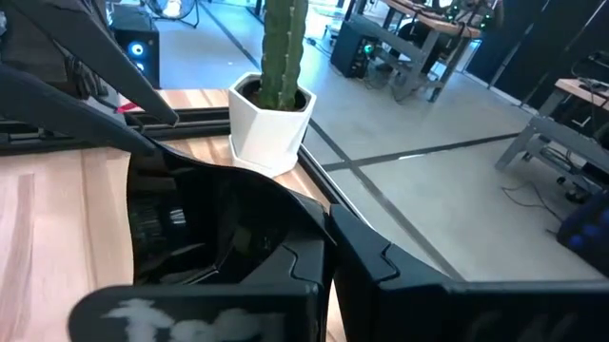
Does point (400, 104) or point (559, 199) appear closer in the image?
point (559, 199)

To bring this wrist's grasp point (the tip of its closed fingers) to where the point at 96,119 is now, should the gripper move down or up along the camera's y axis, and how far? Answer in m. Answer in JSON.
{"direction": "up", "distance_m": 0.033}

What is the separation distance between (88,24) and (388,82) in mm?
3893

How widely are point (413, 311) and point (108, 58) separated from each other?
11.0cm

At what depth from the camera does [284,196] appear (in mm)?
103

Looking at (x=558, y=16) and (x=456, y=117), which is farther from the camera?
(x=558, y=16)

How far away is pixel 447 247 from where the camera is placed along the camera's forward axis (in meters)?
1.813

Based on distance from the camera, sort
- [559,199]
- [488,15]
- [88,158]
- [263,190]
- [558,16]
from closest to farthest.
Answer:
[263,190] < [88,158] < [559,199] < [488,15] < [558,16]

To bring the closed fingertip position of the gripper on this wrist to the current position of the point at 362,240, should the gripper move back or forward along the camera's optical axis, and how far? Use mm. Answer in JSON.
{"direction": "back", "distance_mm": 32}

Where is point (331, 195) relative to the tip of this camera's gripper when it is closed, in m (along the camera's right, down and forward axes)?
(0.040, 0.027, 0.431)

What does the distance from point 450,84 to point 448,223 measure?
10.144ft

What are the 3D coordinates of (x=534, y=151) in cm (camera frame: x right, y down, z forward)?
(200.1, -15.1, 264.8)

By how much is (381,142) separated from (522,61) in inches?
119.85

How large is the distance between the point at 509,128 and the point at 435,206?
7.421ft

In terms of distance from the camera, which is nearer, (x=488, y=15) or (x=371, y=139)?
(x=371, y=139)

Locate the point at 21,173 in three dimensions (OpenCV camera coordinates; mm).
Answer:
(-385, 6, 422)

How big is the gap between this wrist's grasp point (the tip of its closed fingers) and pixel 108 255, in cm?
36.4

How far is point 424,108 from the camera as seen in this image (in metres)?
3.397

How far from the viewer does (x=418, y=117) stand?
316.4 cm

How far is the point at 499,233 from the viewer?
80.01 inches

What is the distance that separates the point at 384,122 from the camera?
2883mm

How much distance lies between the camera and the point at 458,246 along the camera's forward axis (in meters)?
1.843

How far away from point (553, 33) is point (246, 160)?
16.041 ft

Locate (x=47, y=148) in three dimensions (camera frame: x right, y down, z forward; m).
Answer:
(-0.380, -0.030, 0.457)

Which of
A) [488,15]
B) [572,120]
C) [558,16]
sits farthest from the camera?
[558,16]

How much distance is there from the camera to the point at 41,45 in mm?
376

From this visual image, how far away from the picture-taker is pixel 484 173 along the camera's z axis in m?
2.602
